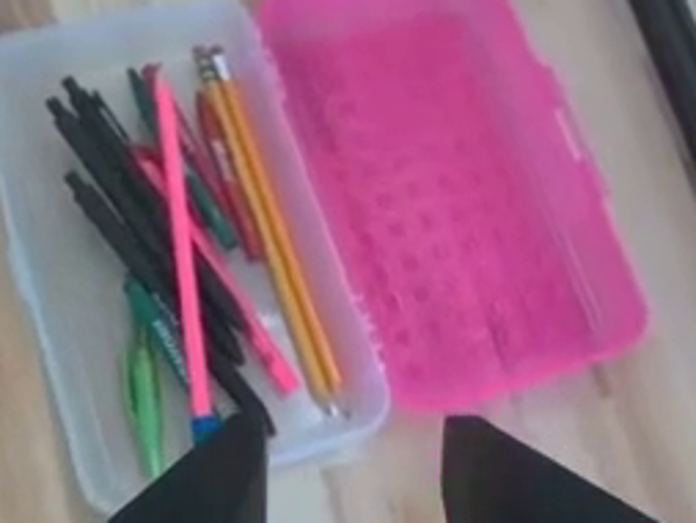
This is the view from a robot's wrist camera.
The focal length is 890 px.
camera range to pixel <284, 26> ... 45.1 centimetres.
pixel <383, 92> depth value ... 46.6 centimetres.
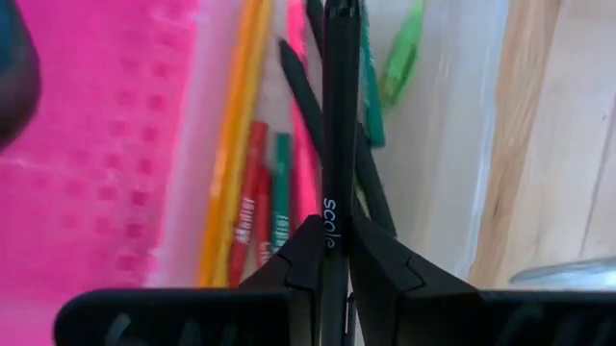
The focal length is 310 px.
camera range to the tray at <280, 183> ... 15.2 centimetres.
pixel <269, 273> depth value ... 6.5 centimetres.
